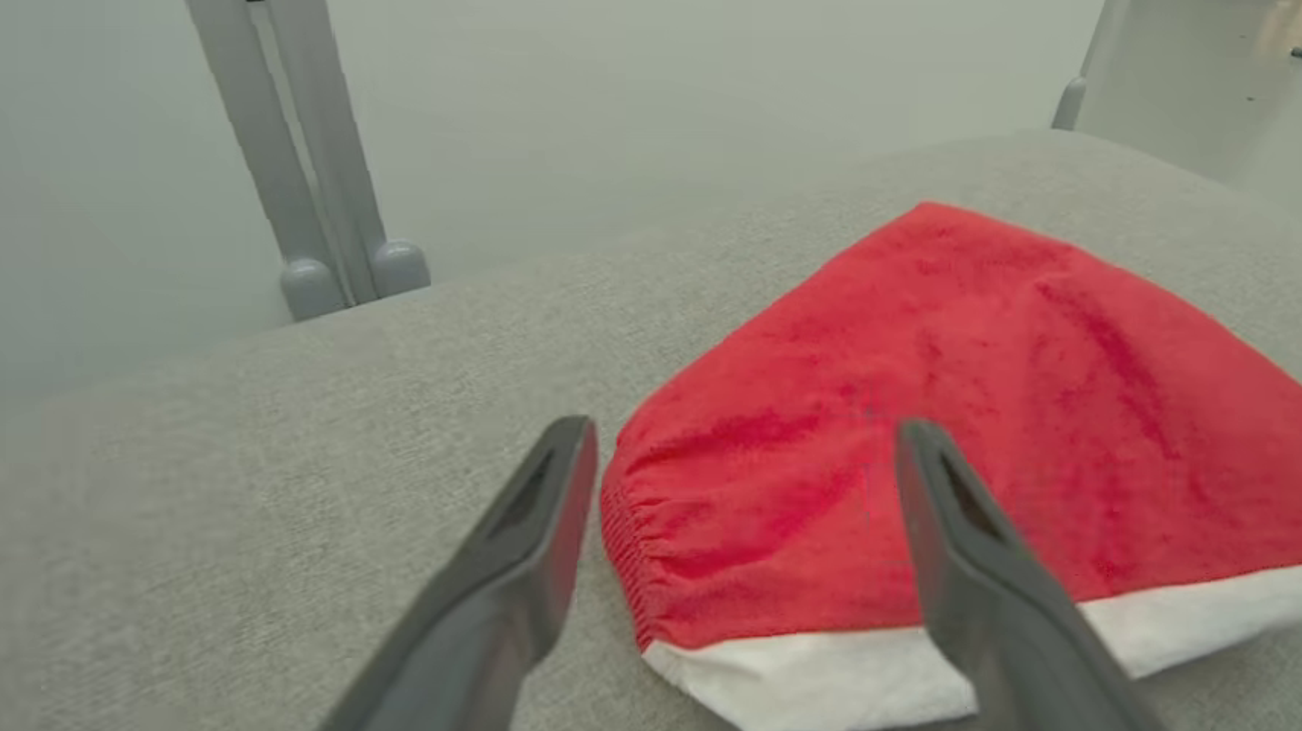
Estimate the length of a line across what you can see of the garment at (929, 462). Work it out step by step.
True size ≈ 20.6 cm
Opposite edges: (605, 536), (1293, 381)
Apparent size = √((1293 - 605)² + (536 - 381)²) = 705 px
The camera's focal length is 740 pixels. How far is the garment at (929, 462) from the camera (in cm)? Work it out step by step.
Depth = focal length · true size / apparent size = 740 · 20.6 / 705 = 21.6 cm
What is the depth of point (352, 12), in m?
0.495
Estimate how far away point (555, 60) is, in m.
0.589
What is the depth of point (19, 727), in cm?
17.9
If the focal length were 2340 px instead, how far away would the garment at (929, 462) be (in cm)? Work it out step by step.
Depth = focal length · true size / apparent size = 2340 · 20.6 / 705 = 68.4 cm
